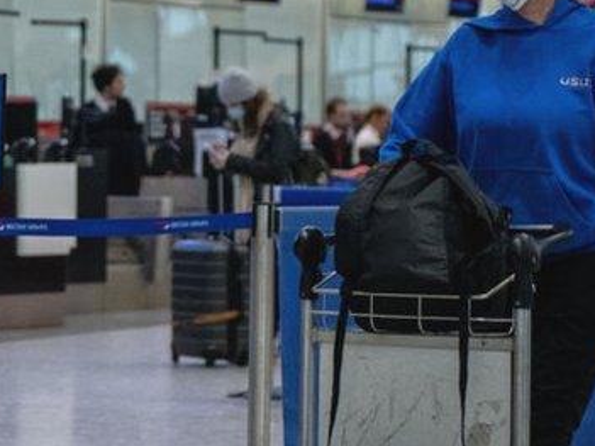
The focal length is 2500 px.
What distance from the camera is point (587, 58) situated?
5.66m

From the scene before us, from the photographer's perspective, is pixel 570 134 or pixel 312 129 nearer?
pixel 570 134

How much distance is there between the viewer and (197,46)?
27041 millimetres

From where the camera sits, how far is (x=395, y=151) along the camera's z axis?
5636 mm

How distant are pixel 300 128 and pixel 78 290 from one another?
6.42 m

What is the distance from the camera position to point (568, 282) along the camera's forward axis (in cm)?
567

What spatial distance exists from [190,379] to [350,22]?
15.4 m

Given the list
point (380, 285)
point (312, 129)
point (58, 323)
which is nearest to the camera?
point (380, 285)

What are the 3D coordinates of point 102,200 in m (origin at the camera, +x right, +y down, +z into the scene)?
(-1.39, -0.16, 17.90)

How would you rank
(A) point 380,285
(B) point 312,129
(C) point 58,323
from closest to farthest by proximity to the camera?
1. (A) point 380,285
2. (C) point 58,323
3. (B) point 312,129

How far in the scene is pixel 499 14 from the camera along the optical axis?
5.80m

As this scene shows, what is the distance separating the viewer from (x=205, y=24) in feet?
88.7

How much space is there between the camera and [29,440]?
10.6 m

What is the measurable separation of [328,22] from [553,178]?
23.0 metres

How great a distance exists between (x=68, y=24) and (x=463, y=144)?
19269 mm

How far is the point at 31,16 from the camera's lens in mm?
24831

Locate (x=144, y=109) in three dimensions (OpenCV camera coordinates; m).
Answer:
(-1.56, -1.17, 25.68)

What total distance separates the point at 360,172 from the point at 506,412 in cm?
1192

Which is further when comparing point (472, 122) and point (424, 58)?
point (424, 58)

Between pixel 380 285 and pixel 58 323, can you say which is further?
pixel 58 323

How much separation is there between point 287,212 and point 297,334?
391 millimetres

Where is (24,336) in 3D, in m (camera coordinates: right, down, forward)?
(-1.79, 0.75, 16.40)

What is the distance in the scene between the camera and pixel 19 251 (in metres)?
16.9
